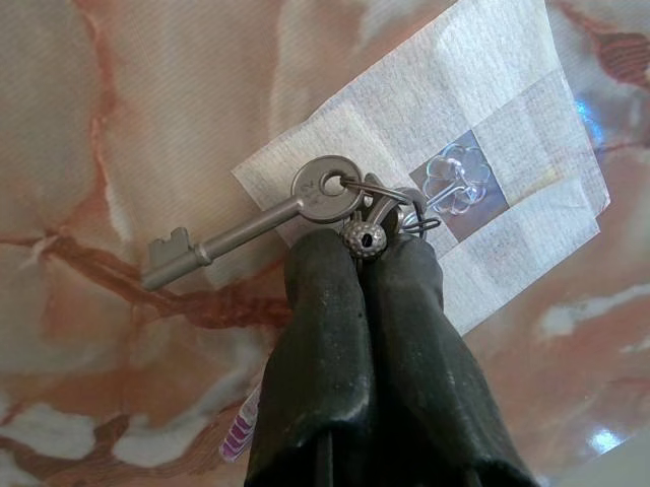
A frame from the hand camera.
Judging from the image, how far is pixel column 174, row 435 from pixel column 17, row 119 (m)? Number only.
0.123
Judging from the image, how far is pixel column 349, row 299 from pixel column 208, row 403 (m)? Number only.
0.113
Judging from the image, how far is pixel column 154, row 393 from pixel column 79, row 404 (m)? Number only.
0.026
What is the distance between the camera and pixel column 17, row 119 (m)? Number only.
0.108
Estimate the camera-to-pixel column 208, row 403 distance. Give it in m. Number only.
0.157
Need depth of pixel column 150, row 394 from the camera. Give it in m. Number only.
0.151
